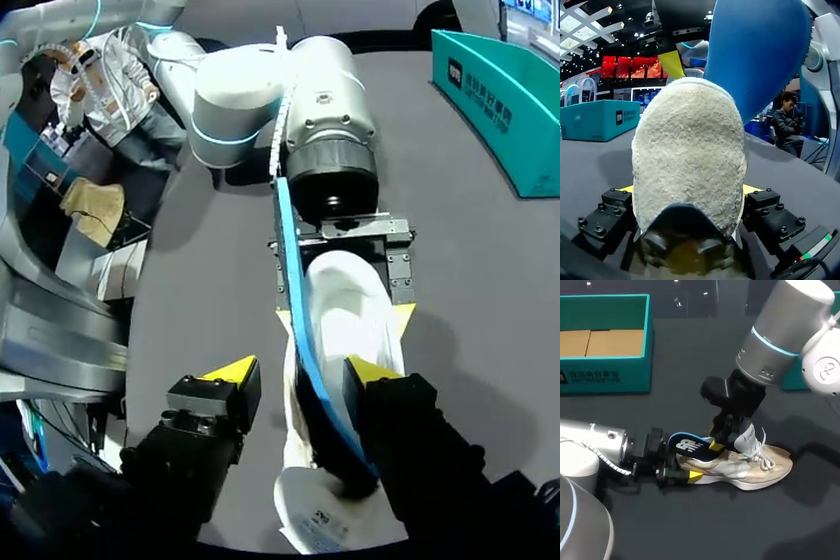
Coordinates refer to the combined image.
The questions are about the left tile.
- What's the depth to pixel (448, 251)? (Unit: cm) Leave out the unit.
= 22.8
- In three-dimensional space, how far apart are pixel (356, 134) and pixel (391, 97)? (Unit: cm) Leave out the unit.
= 31.0
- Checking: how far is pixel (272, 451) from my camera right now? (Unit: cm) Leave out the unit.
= 21.9
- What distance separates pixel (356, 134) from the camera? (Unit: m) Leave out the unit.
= 0.196
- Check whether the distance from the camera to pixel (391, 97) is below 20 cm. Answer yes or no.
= No.
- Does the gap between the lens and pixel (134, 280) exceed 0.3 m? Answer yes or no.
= Yes.
